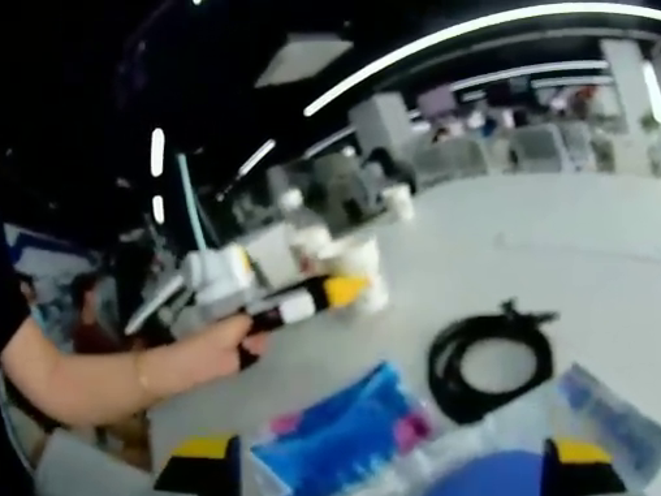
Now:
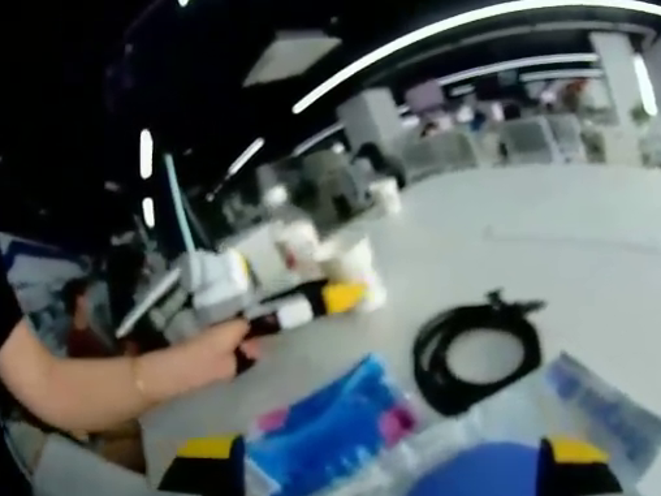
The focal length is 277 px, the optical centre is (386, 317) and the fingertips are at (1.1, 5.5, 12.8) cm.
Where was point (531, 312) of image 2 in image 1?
[544, 322]
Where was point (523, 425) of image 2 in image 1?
[536, 434]
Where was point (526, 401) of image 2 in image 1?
[539, 411]
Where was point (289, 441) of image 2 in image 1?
[303, 446]
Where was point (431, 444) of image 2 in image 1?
[445, 452]
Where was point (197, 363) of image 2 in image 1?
[201, 359]
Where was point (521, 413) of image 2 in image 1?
[533, 422]
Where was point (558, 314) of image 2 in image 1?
[570, 324]
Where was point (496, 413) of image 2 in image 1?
[509, 422]
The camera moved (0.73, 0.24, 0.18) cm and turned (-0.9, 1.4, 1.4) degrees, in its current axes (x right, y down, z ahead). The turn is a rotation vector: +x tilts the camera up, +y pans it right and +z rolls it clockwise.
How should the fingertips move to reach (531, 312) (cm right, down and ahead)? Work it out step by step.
Match in image 1: (544, 322)
Lens distortion: too large to triangulate
Depth ≈ 20.6 cm
Right of the camera ≈ 12.0 cm
Down from the camera ≈ -0.4 cm
From the fingertips = (right, down, depth) - fingertips = (12.0, -0.4, 20.6) - (1.1, 5.5, 12.8) = (10.9, -5.9, 7.8) cm
Would the fingertips close on that exact spot? no
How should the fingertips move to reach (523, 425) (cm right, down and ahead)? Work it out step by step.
Match in image 1: (536, 434)
Lens distortion: too large to triangulate
Depth ≈ 14.2 cm
Right of the camera ≈ 8.2 cm
Down from the camera ≈ 6.4 cm
From the fingertips = (right, down, depth) - fingertips = (8.2, 6.4, 14.2) - (1.1, 5.5, 12.8) = (7.1, 0.9, 1.4) cm
Would the fingertips close on that exact spot? no
